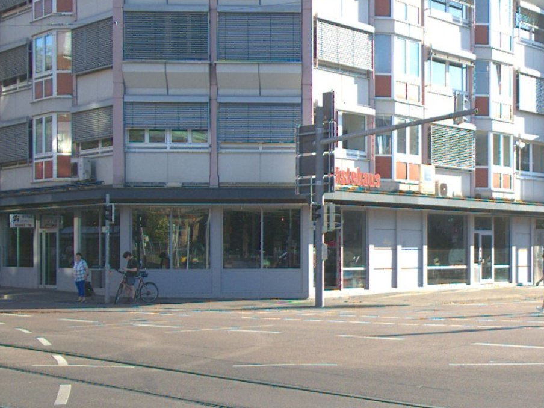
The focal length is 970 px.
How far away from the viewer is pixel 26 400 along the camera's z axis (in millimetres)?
10980

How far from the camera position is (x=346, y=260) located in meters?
37.8

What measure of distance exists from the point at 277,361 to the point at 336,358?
88 centimetres

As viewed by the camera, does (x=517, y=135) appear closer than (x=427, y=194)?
No

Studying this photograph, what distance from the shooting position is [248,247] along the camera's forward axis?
42.8 metres

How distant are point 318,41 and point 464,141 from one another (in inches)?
391

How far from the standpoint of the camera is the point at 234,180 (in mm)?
34876

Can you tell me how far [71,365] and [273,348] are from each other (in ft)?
11.2

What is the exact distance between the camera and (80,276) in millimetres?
33648

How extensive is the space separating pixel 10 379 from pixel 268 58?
2323 cm

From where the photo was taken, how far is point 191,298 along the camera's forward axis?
35359mm

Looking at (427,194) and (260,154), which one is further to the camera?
(427,194)

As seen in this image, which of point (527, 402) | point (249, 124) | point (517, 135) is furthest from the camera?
point (517, 135)

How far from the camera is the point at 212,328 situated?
21.3 meters

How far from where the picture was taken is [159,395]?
1134 cm

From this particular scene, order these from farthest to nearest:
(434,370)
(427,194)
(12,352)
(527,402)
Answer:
(427,194)
(12,352)
(434,370)
(527,402)

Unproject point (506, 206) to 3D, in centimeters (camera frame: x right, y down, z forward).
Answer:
(1026, 6, 4181)

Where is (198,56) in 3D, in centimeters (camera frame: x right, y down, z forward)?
(-302, -590, 4208)

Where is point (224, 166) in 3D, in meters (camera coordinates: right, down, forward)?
(-1.66, -1.26, 34.89)

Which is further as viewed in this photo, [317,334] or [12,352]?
[317,334]

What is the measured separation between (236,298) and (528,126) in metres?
18.2

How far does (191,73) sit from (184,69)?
0.26 metres

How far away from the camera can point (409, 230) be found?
39.1m
